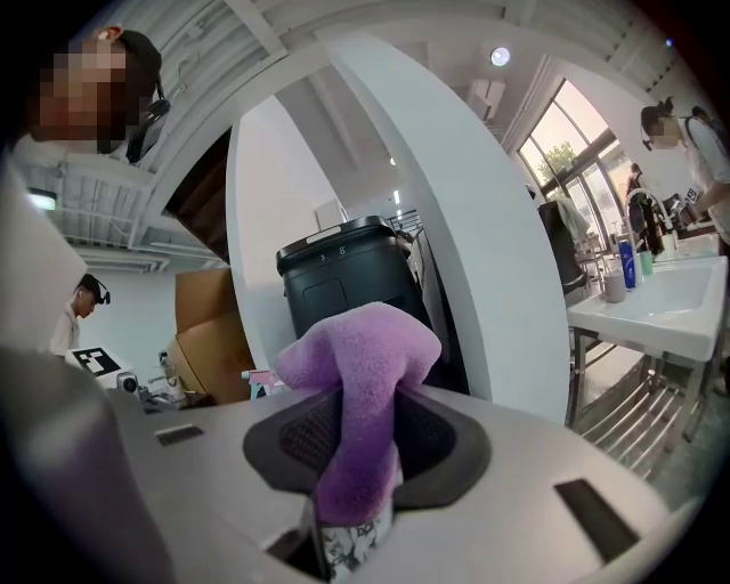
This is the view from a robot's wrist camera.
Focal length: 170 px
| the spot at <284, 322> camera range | 84 centimeters |
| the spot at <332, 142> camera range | 325 centimeters |
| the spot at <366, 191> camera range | 510 centimeters |
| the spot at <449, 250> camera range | 33 centimeters |
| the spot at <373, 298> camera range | 60 centimeters |
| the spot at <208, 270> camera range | 57 centimeters |
